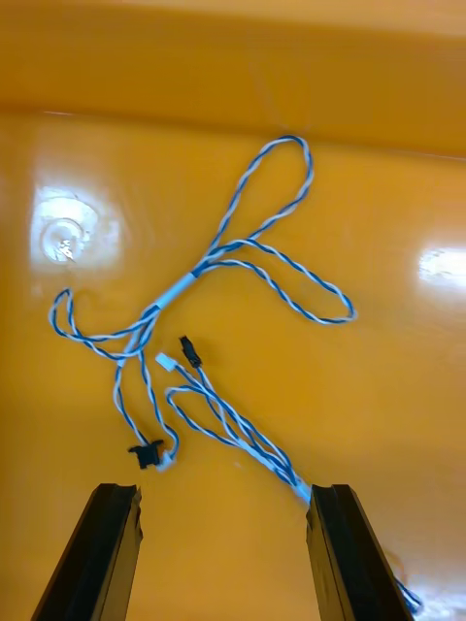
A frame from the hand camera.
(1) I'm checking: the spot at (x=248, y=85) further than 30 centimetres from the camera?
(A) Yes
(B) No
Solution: (B) No
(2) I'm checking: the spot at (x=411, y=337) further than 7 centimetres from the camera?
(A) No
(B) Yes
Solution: (B) Yes
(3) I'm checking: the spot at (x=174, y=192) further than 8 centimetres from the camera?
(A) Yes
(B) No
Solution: (A) Yes
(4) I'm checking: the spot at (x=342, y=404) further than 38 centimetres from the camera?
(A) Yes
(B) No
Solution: (B) No
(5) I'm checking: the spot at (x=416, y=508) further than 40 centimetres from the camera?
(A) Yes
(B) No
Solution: (B) No
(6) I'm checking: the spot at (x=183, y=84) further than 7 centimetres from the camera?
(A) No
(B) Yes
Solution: (B) Yes
